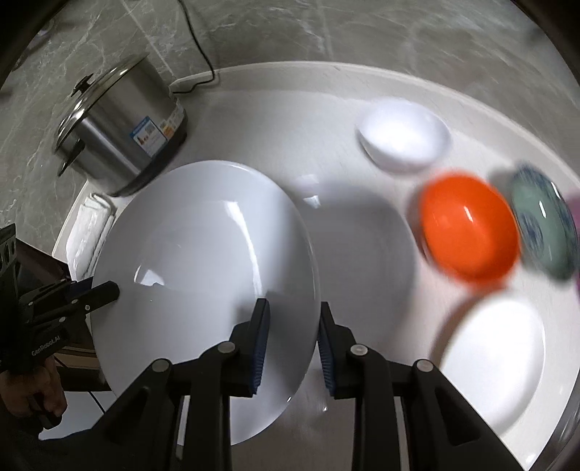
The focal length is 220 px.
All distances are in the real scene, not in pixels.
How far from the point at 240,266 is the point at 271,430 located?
0.165 m

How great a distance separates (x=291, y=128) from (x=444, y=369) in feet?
1.141

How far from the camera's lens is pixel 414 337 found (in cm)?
16.4

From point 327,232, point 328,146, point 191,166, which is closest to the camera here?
point 191,166

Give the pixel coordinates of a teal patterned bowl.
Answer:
(544, 225)

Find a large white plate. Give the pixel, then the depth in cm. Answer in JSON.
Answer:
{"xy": [203, 254], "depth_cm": 16.9}

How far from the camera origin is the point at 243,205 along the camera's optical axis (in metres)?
0.154

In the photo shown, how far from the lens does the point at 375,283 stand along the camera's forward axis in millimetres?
190

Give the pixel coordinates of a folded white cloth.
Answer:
(91,232)

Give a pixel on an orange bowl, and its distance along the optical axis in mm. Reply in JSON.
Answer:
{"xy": [468, 226], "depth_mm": 176}

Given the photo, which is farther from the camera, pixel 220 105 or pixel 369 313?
pixel 220 105

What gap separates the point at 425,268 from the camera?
0.593ft

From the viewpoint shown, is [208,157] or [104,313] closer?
[104,313]

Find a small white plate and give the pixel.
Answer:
(497, 362)

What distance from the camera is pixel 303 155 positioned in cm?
26.3

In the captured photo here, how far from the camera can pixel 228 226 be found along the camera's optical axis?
0.162 m

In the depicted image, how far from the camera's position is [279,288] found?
0.136 meters

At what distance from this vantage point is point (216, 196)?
0.527 feet

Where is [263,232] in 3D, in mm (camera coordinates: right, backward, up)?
(-18, -148, 13)

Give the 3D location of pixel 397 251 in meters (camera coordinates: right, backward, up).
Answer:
(0.102, -0.194, 0.000)

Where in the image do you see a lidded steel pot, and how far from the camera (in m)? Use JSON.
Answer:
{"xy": [123, 130], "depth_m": 0.232}

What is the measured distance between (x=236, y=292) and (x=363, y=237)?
0.128 m

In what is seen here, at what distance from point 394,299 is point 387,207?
94 millimetres
